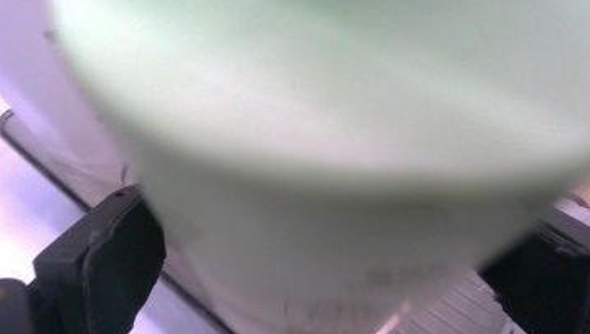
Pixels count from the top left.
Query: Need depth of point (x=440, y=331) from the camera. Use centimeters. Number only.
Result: 19.2
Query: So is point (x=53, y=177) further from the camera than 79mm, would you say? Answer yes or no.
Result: Yes
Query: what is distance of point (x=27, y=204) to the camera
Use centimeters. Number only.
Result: 23.1
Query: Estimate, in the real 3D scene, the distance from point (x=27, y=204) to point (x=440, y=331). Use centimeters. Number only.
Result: 26.7
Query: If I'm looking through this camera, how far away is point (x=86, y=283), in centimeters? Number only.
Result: 6.0
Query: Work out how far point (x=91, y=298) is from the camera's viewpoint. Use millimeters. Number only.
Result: 61
